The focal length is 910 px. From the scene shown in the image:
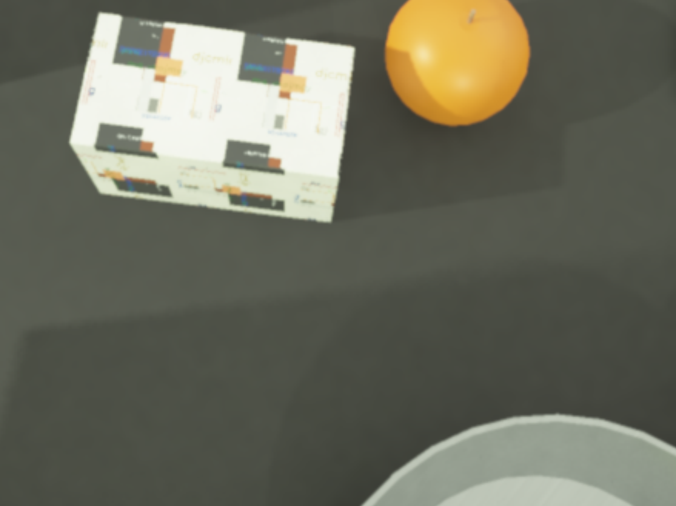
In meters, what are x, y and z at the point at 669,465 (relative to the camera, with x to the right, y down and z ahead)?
(0.157, 0.101, 0.433)

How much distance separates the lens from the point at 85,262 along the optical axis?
48.0 cm

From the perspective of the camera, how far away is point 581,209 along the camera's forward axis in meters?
0.503

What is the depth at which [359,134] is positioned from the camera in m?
0.507

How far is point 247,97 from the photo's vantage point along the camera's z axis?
0.427 m

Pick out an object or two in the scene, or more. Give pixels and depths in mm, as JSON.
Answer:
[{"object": "box", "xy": [213, 117], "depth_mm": 424}]

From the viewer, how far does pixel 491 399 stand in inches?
18.66

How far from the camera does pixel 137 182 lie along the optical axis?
46.3 centimetres

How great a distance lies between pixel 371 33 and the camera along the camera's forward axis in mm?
523

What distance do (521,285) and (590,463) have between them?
0.324 feet

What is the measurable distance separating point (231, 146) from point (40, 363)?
15.2cm

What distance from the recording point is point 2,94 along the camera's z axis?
0.500 metres

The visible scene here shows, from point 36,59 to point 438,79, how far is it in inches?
8.91

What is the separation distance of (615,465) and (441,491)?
8.6 centimetres

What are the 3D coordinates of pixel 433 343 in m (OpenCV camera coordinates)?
(0.050, 0.048, 0.479)
